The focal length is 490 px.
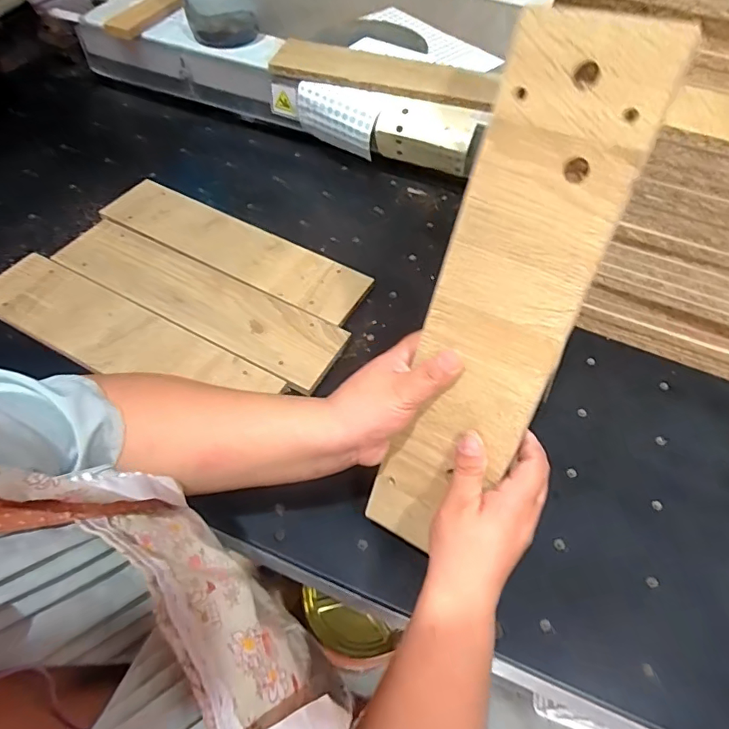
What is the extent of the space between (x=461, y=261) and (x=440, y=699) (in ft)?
0.898

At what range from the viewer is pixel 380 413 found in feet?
1.149

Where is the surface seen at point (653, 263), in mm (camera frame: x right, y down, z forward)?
(299, -105, 512)

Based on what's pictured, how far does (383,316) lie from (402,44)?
1.632 ft

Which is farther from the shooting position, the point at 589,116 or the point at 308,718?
the point at 589,116

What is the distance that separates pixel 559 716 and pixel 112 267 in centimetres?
124.7

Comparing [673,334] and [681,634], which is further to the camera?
[673,334]

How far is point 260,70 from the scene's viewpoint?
71.7 cm

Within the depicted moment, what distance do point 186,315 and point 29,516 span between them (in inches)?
13.69

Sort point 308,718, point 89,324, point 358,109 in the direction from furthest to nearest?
point 358,109, point 89,324, point 308,718

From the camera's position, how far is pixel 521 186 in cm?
30.2

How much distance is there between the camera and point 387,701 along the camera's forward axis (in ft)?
1.005

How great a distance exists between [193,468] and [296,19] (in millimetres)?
819

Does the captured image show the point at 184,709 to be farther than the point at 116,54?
No

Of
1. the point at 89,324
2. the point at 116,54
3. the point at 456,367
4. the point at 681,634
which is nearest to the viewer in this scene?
the point at 456,367

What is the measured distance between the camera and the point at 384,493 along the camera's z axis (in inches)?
16.15

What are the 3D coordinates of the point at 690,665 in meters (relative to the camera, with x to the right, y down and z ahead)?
(0.266, 0.246, 0.403)

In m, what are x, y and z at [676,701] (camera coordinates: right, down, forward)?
(0.245, 0.264, 0.387)

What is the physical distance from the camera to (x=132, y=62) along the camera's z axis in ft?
2.501

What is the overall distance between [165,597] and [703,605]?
0.445 metres

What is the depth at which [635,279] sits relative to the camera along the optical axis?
1.745ft

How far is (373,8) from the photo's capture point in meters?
0.871

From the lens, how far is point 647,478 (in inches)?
19.56
